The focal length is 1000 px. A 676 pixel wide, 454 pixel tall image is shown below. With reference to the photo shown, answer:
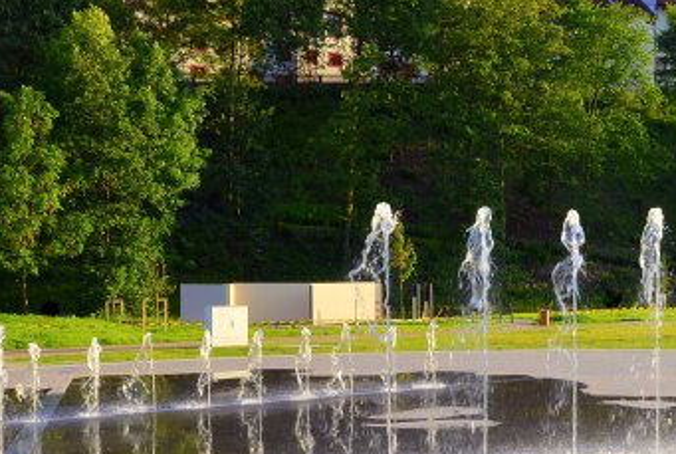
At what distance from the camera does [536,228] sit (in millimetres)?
58010

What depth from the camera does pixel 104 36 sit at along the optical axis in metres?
43.5

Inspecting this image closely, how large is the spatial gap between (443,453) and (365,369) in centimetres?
1100

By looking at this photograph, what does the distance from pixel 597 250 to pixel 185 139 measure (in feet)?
78.5

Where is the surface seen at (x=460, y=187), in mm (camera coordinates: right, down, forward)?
(5856, -1890, 47500)

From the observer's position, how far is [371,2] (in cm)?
5054

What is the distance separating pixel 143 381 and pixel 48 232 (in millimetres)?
21200

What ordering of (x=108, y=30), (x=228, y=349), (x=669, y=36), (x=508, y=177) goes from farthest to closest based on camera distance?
1. (x=669, y=36)
2. (x=508, y=177)
3. (x=108, y=30)
4. (x=228, y=349)

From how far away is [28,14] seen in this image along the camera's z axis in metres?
48.2

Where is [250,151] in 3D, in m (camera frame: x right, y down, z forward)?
(-4.42, -3.85, 53.07)

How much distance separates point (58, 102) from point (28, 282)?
7.90 meters

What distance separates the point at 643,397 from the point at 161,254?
3035 centimetres

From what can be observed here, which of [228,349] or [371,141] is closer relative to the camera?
[228,349]

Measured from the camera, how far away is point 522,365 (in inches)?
933

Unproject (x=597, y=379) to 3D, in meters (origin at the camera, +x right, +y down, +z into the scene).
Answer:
(5.41, 3.18, 20.28)

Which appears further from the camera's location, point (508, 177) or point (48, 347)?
point (508, 177)

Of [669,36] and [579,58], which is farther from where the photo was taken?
[669,36]

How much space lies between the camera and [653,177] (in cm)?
5514

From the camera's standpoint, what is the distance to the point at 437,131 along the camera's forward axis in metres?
49.2

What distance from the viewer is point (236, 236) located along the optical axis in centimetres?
5086

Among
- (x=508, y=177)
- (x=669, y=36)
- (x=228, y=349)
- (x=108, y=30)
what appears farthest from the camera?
(x=669, y=36)

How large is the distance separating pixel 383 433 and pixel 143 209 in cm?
3188

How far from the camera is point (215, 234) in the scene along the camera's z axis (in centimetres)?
5039
